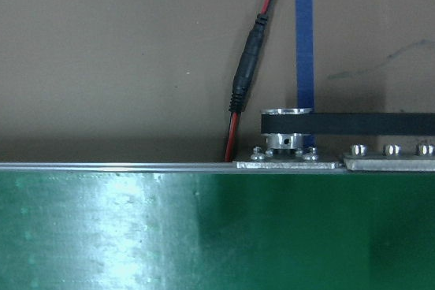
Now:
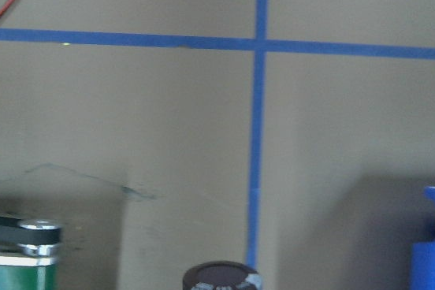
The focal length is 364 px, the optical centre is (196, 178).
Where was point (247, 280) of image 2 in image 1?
moved
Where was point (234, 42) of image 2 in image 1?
out of view
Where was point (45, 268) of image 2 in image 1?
out of view
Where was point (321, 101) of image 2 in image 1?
out of view
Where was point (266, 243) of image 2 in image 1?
out of view
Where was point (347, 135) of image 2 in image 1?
out of view
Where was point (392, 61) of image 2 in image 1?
out of view
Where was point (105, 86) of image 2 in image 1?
out of view
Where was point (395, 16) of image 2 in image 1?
out of view
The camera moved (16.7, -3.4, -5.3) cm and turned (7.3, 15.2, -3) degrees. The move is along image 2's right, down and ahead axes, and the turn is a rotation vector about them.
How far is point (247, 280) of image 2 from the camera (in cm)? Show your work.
In image 1: it moved, so can't triangulate
Depth by eye ~ 13.2 cm
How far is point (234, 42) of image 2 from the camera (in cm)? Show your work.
In image 1: out of view, so can't triangulate
Depth by eye ~ 29.9 cm
